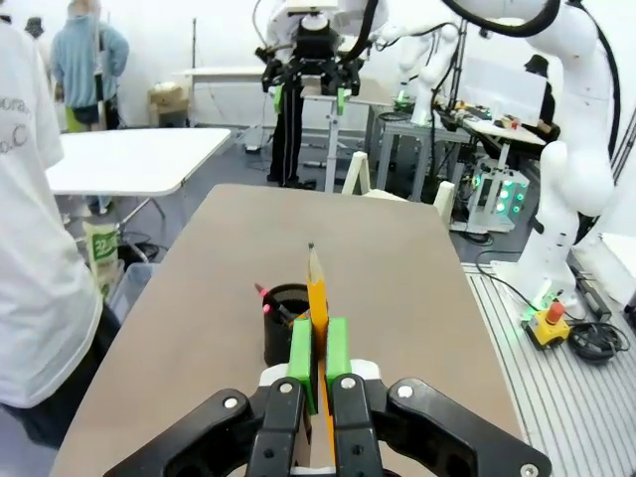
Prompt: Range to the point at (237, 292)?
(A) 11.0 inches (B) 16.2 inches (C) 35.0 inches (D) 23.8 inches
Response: D

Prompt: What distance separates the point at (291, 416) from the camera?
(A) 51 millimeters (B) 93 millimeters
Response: B

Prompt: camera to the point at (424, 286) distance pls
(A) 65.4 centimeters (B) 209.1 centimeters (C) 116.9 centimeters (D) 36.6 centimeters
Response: A

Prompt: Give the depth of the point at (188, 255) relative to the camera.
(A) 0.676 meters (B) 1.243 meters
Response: A

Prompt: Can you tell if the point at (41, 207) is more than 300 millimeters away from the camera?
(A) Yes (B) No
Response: A

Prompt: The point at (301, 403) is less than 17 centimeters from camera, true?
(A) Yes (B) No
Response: A

